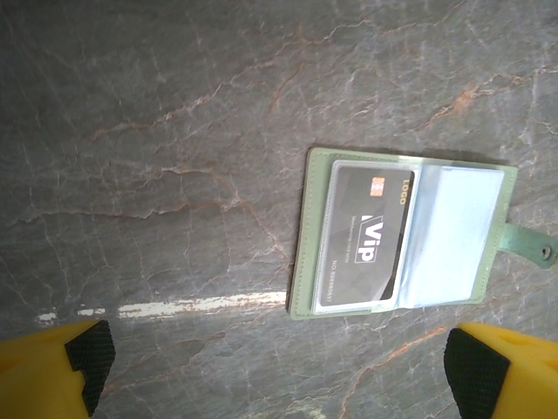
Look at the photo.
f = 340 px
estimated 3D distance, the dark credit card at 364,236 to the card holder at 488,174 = 9.3 centimetres
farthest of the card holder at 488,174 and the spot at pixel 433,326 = the spot at pixel 433,326
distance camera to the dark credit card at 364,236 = 20.6 centimetres
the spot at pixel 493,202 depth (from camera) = 23.2 centimetres
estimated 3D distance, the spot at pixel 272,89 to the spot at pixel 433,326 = 21.0 centimetres
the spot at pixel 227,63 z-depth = 16.4 centimetres
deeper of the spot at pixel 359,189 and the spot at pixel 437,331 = the spot at pixel 437,331
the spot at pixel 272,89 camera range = 17.4 centimetres
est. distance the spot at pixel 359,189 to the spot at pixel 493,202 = 10.6 centimetres
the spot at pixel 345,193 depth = 19.5 centimetres
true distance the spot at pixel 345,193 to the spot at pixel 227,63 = 9.3 centimetres
